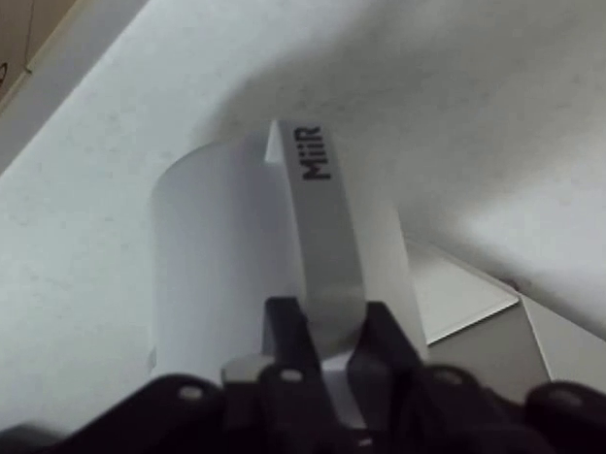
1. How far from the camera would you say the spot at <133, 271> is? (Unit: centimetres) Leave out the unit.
35.0
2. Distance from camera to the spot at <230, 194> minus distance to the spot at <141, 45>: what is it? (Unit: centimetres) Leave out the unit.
-3.8
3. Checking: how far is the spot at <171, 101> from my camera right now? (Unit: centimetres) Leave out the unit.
26.7
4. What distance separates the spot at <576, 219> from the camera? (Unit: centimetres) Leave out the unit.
36.7
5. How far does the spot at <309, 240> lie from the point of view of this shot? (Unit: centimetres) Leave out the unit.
17.6
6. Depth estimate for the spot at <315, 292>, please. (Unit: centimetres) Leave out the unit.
16.6
